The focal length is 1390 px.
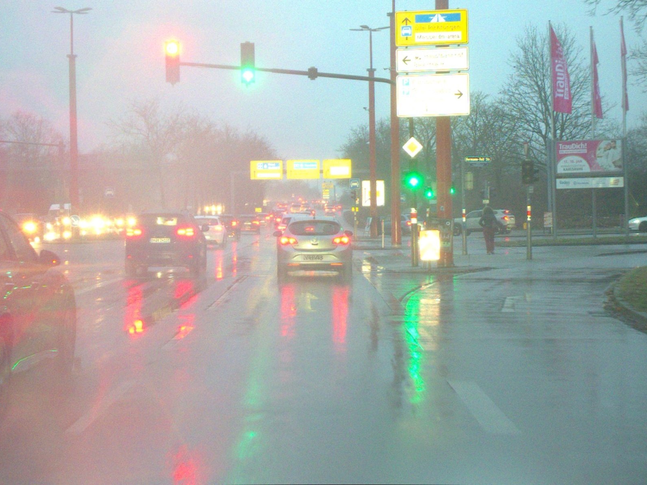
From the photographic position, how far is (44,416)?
10.1m

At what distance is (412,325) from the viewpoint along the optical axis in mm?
36208

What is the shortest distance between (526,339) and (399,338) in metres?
3.83

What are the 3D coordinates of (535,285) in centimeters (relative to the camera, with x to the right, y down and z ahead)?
(579, 118, 3775)

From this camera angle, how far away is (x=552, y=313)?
3579 cm

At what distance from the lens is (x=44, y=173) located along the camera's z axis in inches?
2803

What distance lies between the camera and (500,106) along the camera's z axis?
37696 mm

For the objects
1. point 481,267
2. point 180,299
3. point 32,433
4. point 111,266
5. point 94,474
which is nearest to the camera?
point 94,474

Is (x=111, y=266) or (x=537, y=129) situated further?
(x=111, y=266)

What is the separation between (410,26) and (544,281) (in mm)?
7835

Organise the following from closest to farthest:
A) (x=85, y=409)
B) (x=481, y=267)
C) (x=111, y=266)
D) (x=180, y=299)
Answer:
1. (x=85, y=409)
2. (x=180, y=299)
3. (x=481, y=267)
4. (x=111, y=266)

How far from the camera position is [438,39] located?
37841mm

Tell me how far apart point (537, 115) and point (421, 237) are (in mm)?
4820

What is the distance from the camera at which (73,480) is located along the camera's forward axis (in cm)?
811

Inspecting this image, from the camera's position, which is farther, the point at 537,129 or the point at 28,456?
the point at 537,129

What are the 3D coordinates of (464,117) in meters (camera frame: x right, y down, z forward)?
(4.05, -3.58, 39.72)

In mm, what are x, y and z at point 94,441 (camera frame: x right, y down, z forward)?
(-1572, 1357, 9543)

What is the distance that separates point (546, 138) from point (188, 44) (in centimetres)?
1011

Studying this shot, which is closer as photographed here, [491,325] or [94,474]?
[94,474]

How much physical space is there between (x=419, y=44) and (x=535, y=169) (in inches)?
183

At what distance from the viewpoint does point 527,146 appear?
3767 centimetres

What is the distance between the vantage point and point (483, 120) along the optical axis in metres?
37.7

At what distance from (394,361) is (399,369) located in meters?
1.99
